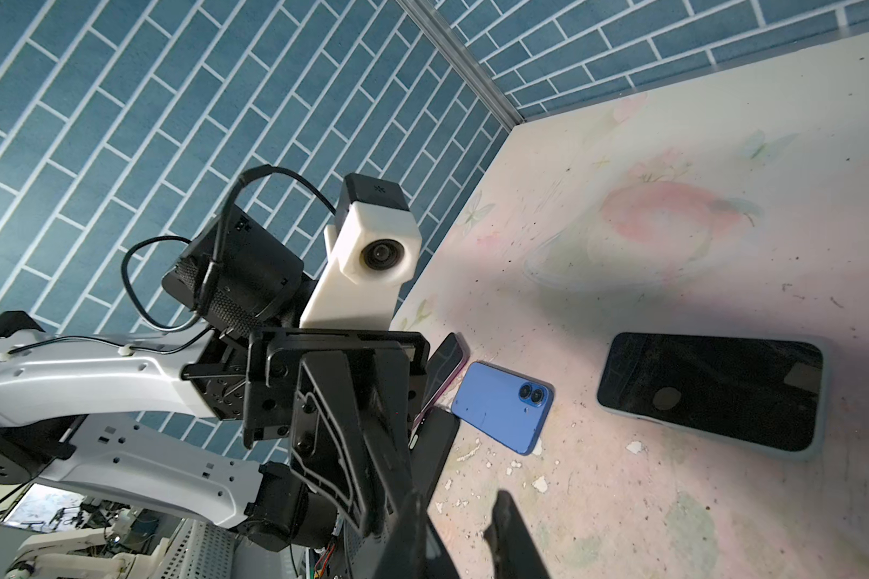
> If someone wants to set a spoon beside the blue phone on the same side as the gripper, which side, left or right, in the camera's view should they use?
Left
> If this photo were flipped top to bottom, which half would the phone case at pixel (715,390) appear in, left or right?
Right
> Annotating this image, I draw a line starting at the gripper and ending at the blue phone. Does it head right or left?
Right
